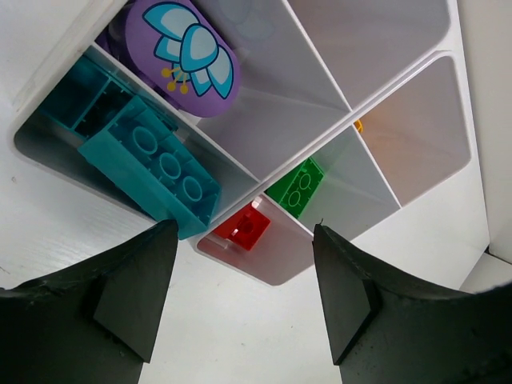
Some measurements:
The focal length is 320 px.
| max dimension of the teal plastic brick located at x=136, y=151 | 0.064 metres |
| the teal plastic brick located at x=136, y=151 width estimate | 0.033 metres |
